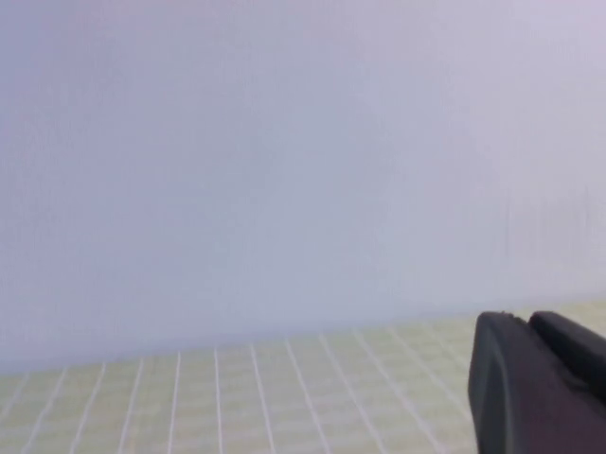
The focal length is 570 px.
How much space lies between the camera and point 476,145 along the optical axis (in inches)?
30.70

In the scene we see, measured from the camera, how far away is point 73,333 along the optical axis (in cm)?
76.4

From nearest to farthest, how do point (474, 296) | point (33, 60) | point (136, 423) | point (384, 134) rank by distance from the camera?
1. point (136, 423)
2. point (33, 60)
3. point (384, 134)
4. point (474, 296)

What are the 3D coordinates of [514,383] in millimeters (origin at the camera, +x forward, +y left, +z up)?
(84, -31, -22)

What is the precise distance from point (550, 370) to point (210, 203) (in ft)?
2.223

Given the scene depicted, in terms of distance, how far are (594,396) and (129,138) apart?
2.259 ft

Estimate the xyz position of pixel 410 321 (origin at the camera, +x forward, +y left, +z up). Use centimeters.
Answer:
(82.8, -16.0, -12.5)

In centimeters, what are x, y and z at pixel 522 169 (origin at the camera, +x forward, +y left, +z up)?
(80.1, -30.9, 9.1)

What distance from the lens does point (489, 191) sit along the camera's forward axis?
80.3 cm

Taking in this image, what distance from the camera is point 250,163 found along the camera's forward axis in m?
0.739

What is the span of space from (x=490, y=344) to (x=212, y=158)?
0.657 m

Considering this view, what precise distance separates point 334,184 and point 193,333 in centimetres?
28.3

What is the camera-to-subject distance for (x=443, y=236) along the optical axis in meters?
0.810

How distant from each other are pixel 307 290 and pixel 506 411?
2.370ft

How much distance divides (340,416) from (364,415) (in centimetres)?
2.4

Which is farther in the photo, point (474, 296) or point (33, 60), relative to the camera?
point (474, 296)

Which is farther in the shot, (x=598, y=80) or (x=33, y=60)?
(x=598, y=80)

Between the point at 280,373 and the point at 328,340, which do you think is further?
the point at 328,340

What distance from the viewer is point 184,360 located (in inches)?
29.79

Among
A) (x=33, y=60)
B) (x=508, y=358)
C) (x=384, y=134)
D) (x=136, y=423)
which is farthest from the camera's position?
(x=384, y=134)

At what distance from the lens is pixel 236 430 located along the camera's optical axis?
0.574 meters

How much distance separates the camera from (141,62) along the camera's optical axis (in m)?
0.687

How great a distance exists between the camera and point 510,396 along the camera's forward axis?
0.266 feet
